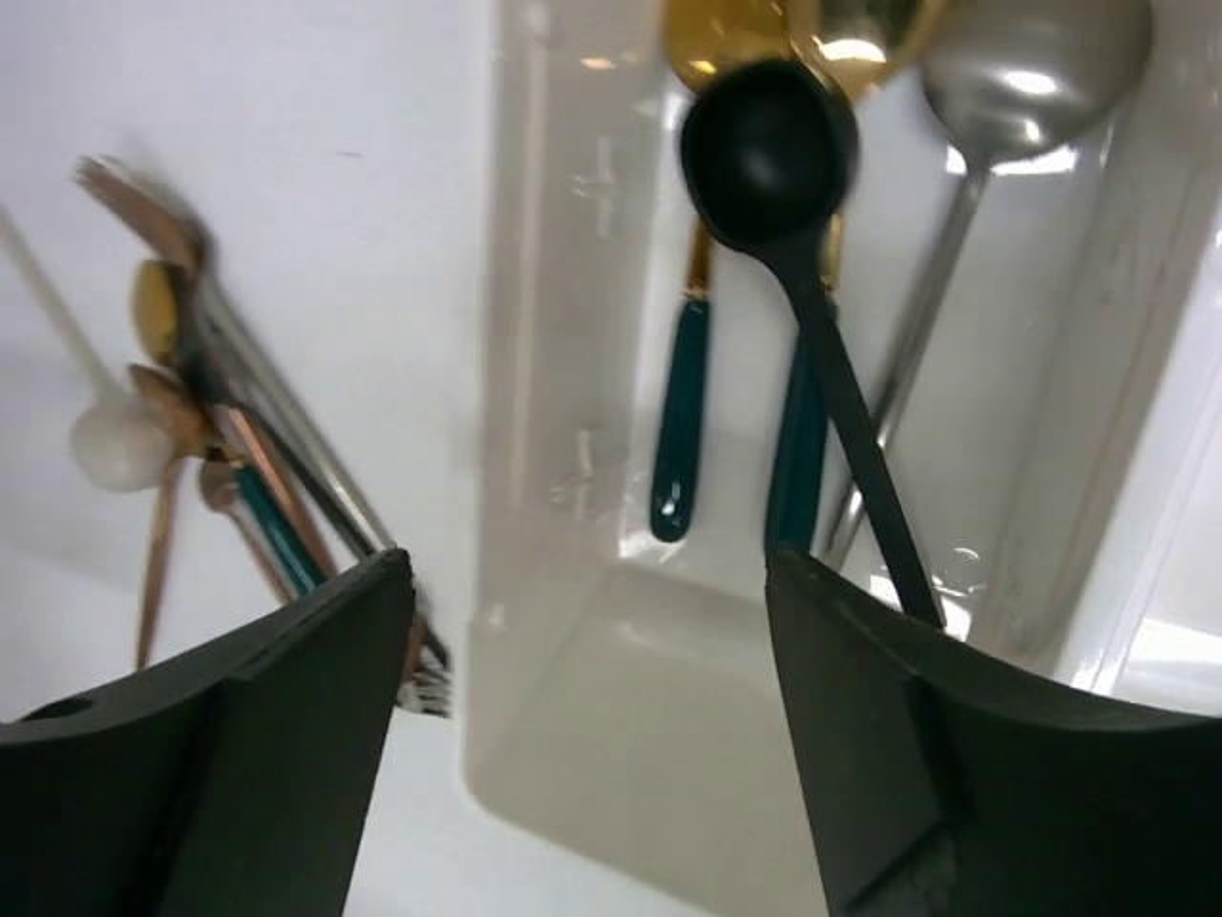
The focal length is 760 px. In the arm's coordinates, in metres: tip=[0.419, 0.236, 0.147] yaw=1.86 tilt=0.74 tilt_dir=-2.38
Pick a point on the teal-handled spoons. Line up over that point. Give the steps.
Teal-handled spoons: at (673, 438)
Spot straight below the gripper: (733, 447)
Error right in the picture: about -0.019 m
Error up in the picture: about 0.004 m
Picture right, in the arm's axes = (cos(yaw), sin(yaw)) = (cos(1.86), sin(1.86)) = (-0.285, 0.958)
Picture up, in the arm's axes = (-sin(yaw), cos(yaw)) = (-0.958, -0.285)
Move = error right * picture right + error up * picture up = -0.019 * (-0.285, 0.958) + 0.004 * (-0.958, -0.285) = (0.002, -0.019) m
Target = tip + move = (0.419, 0.236) + (0.002, -0.019) = (0.421, 0.217) m
Length of the move = sqrt(0.002^2 + (-0.019)^2) = 0.019 m
Lined up before the move (within 0.02 m)? 0.019 < 0.02, so yes
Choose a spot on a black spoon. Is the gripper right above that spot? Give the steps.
Black spoon: at (770, 153)
Spot straight below the gripper: (733, 447)
Error right in the picture: about 0.018 m
Error up in the picture: about 0.084 m
Picture right, in the arm's axes = (cos(yaw), sin(yaw)) = (cos(1.86), sin(1.86)) = (-0.285, 0.958)
Picture up, in the arm's axes = (-sin(yaw), cos(yaw)) = (-0.958, -0.285)
Move = error right * picture right + error up * picture up = 0.018 * (-0.285, 0.958) + 0.084 * (-0.958, -0.285) = (-0.086, -0.007) m
Target = tip + move = (0.419, 0.236) + (-0.086, -0.007) = (0.333, 0.229) m
Length of the move = sqrt((-0.086)^2 + (-0.007)^2) = 0.086 m
Lined up (within 0.02 m)? 0.086 >= 0.02, so no
